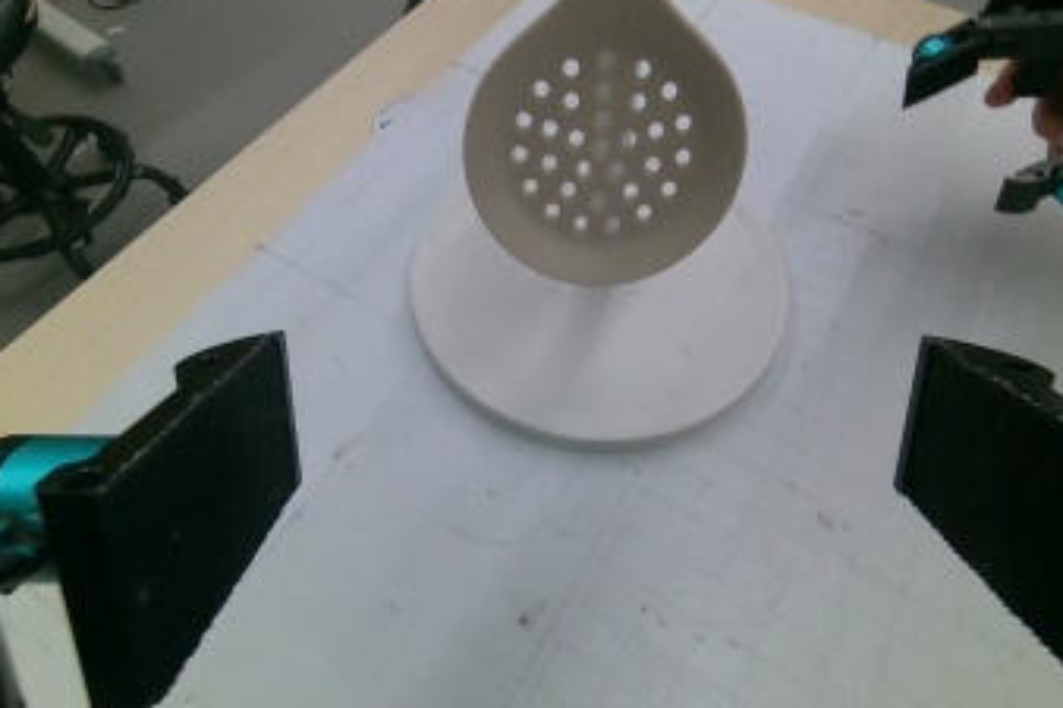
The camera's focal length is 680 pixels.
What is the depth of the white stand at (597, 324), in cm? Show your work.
Actual size ≈ 19.2 cm
Edges: (416, 314), (781, 335)
Size in pixels = sqrt((781 - 416)^2 + (335 - 314)^2) = 366 px
Distance = focal length * actual size / size in pixels = 680 * 19.2 / 366 = 35.7 cm
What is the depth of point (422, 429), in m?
0.341
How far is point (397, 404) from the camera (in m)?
0.349
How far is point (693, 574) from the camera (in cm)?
30.2
